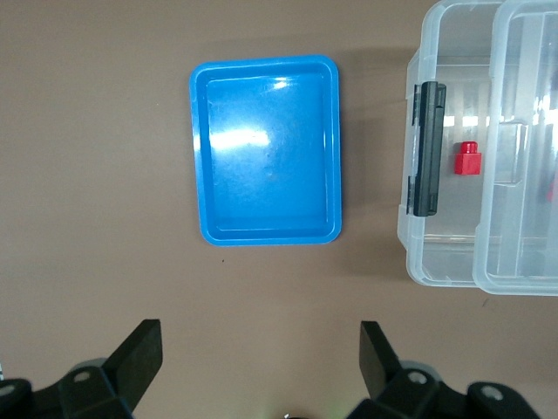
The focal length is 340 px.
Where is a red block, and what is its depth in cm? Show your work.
Position in the image: (466, 159)
Endpoints: (468, 141), (468, 175)
Span in pixels = 175 − 141 = 34 px
Actual span ≈ 5.8 cm
Distance = focal length × actual span ÷ span in pixels = 340 × 5.8 ÷ 34 = 58.0 cm
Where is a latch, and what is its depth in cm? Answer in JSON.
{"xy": [426, 149], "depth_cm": 45.0}
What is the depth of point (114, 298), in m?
0.697
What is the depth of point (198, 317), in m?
0.691
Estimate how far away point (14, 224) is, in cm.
68.6
